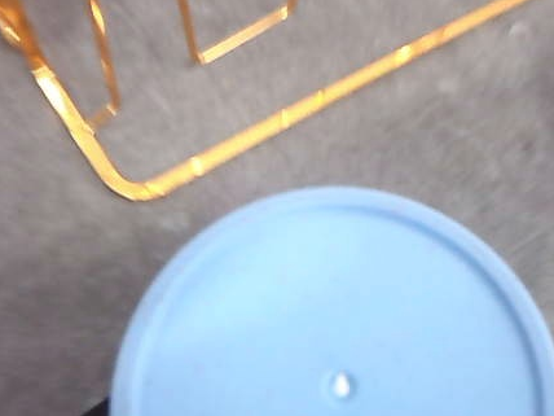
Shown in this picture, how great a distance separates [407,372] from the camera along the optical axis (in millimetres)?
76

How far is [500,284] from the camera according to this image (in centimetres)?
7.9

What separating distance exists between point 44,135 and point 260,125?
0.255 feet

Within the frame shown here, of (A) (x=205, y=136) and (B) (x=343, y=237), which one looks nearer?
(B) (x=343, y=237)

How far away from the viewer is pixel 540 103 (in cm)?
24.8

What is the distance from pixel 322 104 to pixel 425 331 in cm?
16.9

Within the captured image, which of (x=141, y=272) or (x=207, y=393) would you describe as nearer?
(x=207, y=393)

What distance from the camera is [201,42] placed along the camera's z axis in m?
0.24

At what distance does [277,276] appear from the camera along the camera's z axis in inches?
3.17

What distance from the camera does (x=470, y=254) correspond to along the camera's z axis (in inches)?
3.19

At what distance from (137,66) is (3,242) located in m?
0.08

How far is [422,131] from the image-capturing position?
0.780 ft

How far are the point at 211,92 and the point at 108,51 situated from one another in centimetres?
4.1

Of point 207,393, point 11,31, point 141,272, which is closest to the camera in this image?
point 207,393

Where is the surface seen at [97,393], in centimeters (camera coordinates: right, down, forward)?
(-5.8, 6.0, 19.3)

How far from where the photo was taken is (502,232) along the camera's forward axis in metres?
0.23

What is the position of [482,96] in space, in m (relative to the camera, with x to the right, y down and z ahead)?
(0.087, -0.047, 0.247)

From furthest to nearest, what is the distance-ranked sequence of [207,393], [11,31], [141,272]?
1. [11,31]
2. [141,272]
3. [207,393]

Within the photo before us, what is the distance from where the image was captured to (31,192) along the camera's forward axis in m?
0.21

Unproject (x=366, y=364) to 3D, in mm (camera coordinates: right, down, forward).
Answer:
(12, 21, 76)

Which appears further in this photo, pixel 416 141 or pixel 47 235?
pixel 416 141

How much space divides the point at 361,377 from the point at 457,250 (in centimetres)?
2.3
